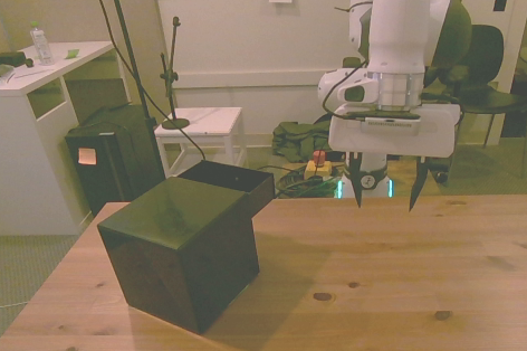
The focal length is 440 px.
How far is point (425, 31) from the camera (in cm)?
61.3
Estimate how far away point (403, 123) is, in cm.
67.6
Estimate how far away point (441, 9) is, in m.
0.68
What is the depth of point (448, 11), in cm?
67.8
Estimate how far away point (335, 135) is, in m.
0.71
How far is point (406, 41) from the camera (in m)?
0.61
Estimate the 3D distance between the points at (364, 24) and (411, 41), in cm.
9.7
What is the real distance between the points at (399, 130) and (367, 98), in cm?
7.0
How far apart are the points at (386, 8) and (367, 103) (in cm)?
12.9
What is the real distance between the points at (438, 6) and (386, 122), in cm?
20.0
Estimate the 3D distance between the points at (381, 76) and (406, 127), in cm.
9.0
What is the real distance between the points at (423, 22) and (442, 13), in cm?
9.9
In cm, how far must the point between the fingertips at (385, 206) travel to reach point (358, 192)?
5.3
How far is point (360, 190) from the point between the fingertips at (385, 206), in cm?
5.3
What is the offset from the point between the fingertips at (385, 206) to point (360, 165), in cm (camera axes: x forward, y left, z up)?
-2.7, 4.8, 6.5
